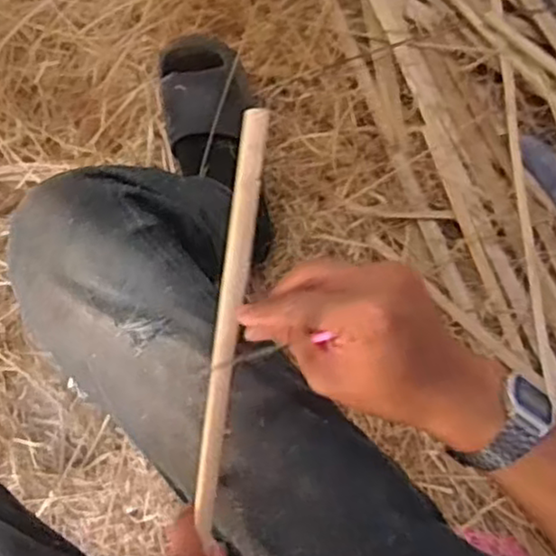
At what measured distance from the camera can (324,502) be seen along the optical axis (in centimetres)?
44.8

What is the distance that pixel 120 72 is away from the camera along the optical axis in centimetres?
99.6

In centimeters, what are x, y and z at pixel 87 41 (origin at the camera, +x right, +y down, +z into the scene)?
(-28.4, -35.0, 100.8)

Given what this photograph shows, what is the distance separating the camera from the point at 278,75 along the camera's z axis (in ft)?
3.192

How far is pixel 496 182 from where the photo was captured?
953 millimetres

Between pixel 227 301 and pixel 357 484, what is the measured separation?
151 millimetres

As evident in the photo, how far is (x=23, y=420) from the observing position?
0.878 m

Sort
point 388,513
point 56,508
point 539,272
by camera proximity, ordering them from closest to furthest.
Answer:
1. point 388,513
2. point 56,508
3. point 539,272

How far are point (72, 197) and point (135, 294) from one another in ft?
0.255

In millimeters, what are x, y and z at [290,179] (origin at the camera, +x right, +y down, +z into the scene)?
(12, -131, 941)

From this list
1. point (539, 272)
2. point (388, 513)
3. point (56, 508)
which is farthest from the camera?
point (539, 272)

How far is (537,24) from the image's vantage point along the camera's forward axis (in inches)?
39.69

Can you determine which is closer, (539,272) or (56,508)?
(56,508)

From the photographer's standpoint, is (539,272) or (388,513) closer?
(388,513)

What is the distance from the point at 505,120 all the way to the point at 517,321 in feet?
0.870

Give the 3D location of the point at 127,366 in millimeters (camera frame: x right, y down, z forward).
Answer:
(-96, 57, 433)

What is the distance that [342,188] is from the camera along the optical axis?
0.932 m

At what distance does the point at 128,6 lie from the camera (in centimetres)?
100.4

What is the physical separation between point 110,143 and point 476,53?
51.4cm

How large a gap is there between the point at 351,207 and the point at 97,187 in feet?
1.711

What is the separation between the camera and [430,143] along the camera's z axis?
947mm

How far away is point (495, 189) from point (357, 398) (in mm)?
613
